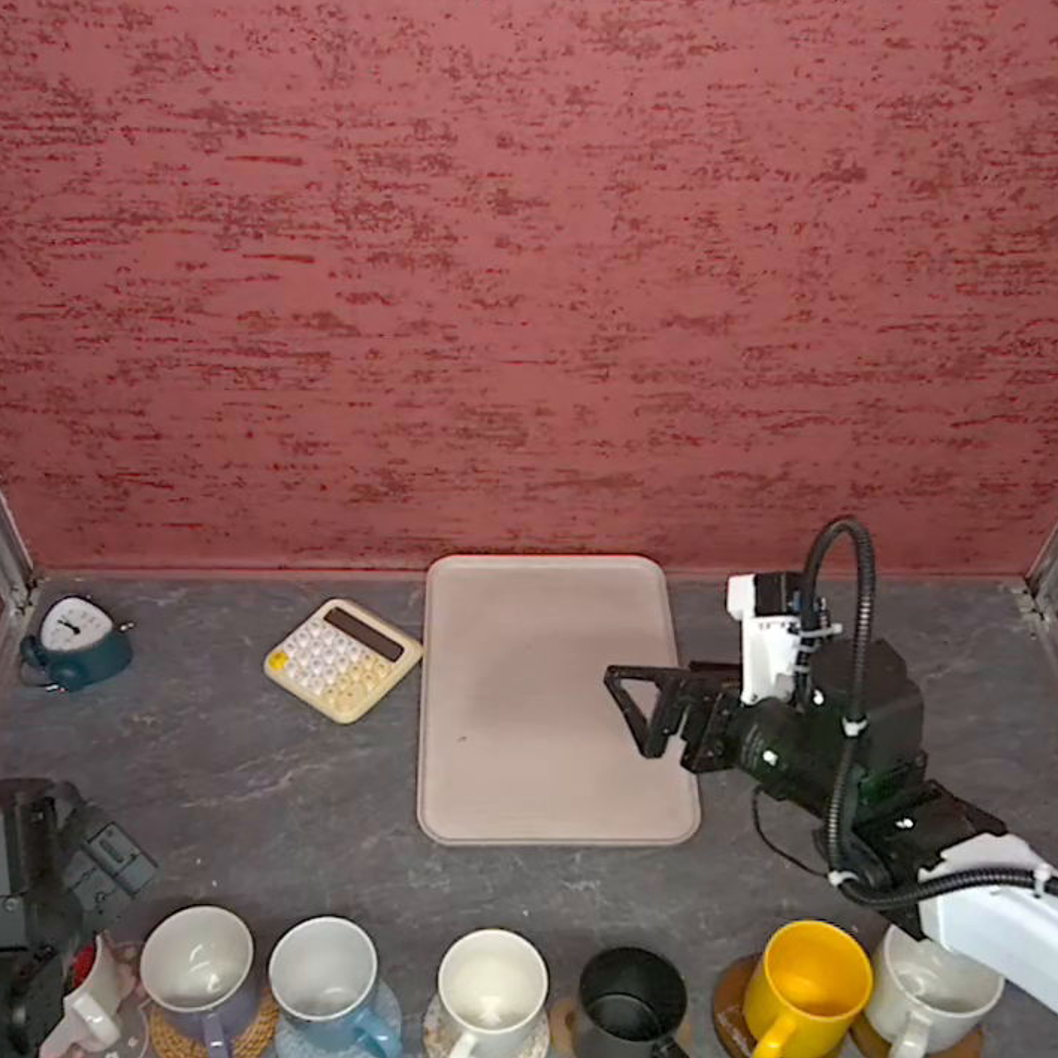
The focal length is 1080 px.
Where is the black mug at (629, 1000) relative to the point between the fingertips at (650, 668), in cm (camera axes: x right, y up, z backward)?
-0.8, -27.6, -6.1
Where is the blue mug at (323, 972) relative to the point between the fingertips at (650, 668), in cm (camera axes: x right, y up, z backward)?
-26.1, -24.8, -4.7
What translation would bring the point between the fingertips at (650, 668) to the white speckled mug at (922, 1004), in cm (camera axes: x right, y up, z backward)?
20.1, -25.3, 2.6
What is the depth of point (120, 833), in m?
0.708
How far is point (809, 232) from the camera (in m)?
0.939
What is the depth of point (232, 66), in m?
0.842
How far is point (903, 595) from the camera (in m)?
1.233
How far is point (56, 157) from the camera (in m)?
0.901
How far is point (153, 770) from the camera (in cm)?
107.8
